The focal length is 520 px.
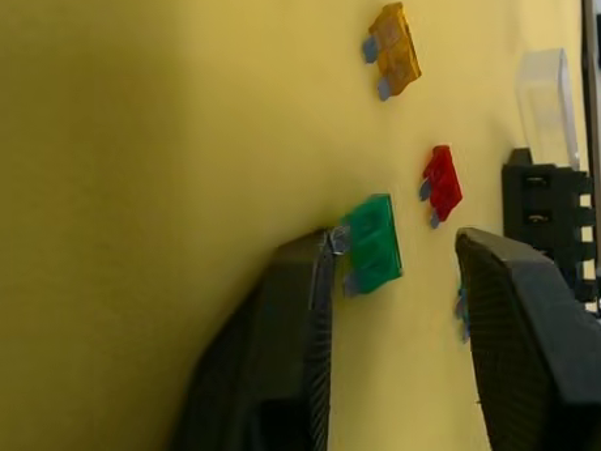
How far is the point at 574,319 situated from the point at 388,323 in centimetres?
5.8

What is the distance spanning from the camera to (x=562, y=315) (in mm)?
61

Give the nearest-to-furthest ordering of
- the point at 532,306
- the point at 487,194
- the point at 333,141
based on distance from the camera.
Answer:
the point at 532,306
the point at 333,141
the point at 487,194

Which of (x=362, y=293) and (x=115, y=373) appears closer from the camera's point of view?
(x=115, y=373)

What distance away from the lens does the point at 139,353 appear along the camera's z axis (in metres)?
0.066

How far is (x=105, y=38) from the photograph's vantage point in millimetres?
62

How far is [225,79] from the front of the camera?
0.077m

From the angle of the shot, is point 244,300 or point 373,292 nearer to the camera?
point 244,300

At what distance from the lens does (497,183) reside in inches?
8.08

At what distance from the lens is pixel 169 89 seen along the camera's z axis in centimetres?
6.9

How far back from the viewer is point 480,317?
0.085 metres

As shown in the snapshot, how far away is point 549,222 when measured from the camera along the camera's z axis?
20.8cm

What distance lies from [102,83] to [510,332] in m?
0.060

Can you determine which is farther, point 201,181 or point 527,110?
point 527,110

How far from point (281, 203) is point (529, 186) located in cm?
16.1

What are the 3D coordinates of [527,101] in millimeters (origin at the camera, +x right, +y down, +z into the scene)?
(115, -63, 247)

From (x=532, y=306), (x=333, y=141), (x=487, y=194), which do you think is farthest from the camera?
(x=487, y=194)

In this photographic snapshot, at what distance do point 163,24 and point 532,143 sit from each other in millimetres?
240

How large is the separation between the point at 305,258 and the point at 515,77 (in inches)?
8.09

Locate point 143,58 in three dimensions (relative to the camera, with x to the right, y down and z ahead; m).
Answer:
(-0.020, -0.021, 0.066)

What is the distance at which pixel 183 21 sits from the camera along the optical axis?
71 mm

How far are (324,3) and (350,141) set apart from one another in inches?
1.11

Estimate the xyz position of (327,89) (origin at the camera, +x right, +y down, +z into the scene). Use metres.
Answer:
(0.005, -0.027, 0.100)
